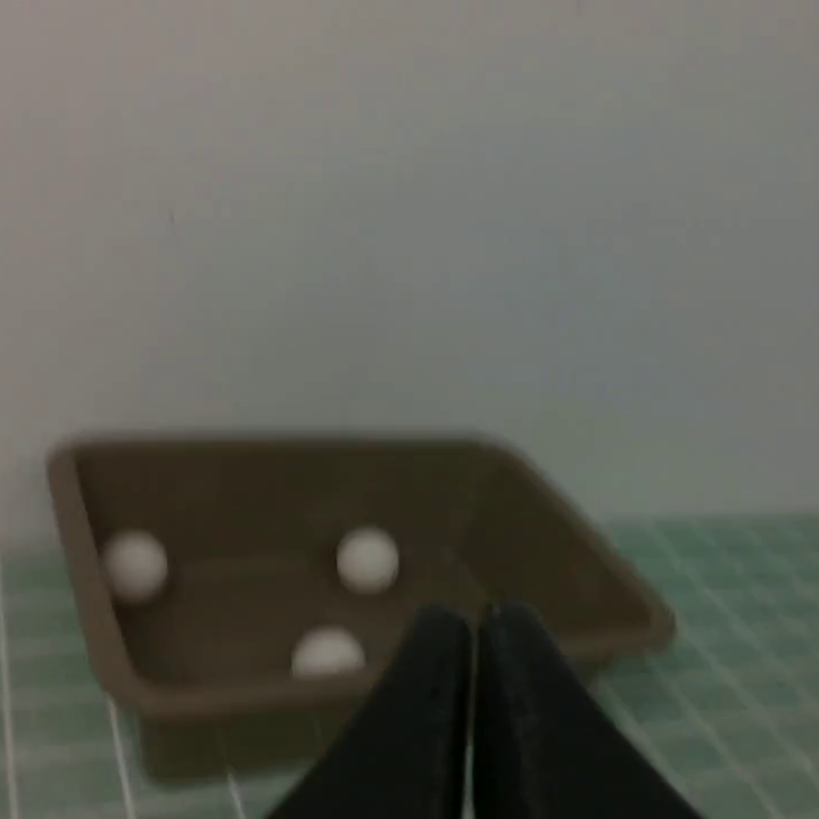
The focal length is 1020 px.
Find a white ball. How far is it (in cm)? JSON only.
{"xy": [133, 559], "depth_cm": 55.1}
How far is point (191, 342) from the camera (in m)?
0.565
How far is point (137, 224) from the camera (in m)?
0.516
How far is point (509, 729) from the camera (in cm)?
8.8
